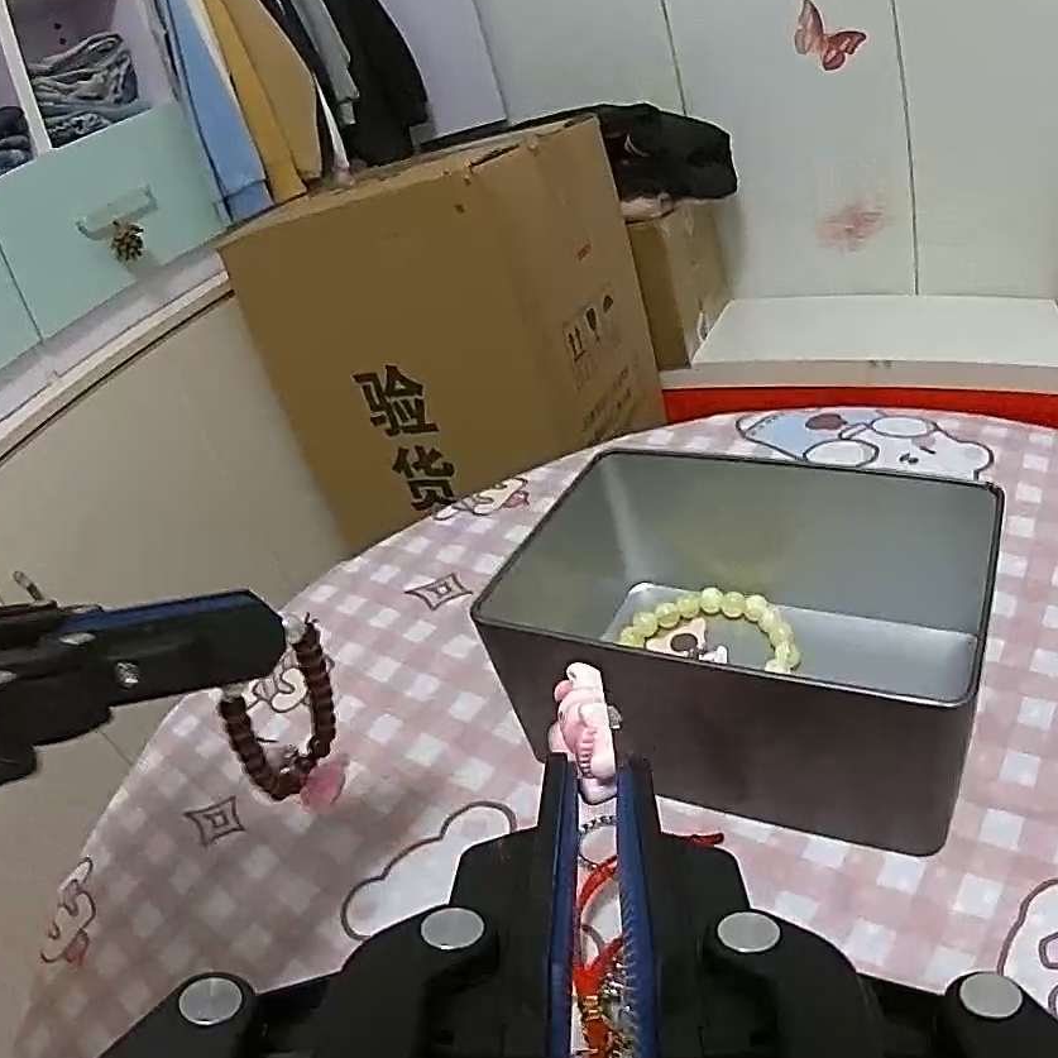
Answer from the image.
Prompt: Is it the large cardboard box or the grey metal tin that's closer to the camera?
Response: grey metal tin

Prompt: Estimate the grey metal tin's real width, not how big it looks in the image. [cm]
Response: 11.5

